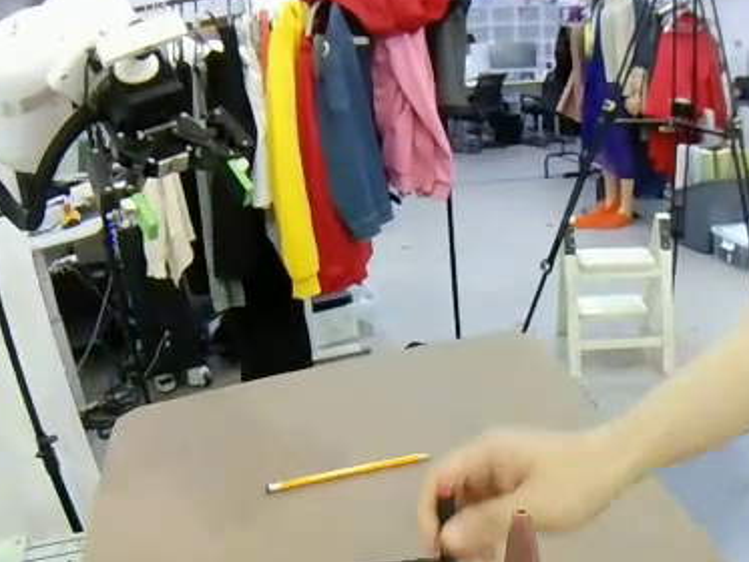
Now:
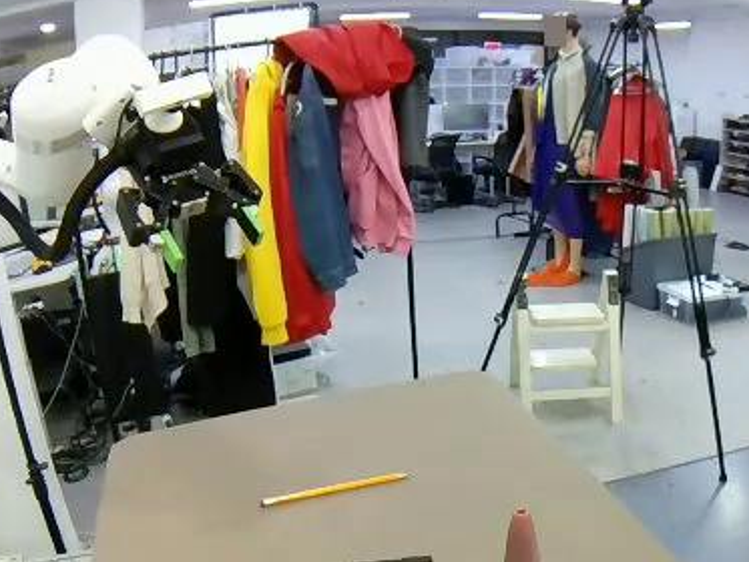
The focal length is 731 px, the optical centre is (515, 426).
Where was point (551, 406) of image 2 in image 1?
[600, 356]
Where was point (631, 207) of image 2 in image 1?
[684, 147]
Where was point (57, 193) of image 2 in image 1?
[31, 156]
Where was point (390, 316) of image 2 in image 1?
[436, 260]
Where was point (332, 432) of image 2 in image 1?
[350, 403]
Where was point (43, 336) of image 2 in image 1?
[77, 289]
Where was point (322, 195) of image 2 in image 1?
[352, 139]
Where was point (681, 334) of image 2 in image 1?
[736, 279]
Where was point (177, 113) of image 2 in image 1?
[150, 60]
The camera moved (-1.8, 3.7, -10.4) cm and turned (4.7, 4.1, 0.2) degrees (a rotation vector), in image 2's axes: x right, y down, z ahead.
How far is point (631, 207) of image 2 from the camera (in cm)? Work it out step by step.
Match in image 1: (684, 147)
Lens distortion: too large to triangulate
Depth by eye ≈ 421.2 cm
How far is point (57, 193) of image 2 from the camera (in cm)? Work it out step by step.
Match in image 1: (31, 156)
Lens distortion: too large to triangulate
Depth by eye ≈ 68.3 cm
